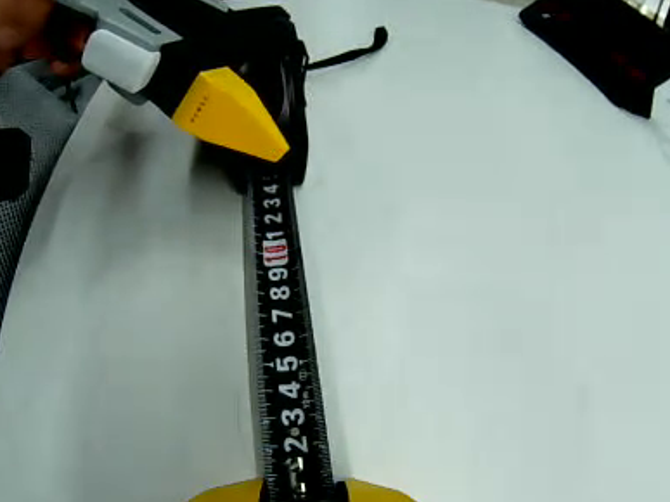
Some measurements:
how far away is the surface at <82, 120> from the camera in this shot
254 mm
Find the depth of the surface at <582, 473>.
116 mm
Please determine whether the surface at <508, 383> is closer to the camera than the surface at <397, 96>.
yep
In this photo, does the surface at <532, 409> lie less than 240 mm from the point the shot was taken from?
yep
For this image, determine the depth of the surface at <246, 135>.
150 mm
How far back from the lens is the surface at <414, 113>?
240 mm
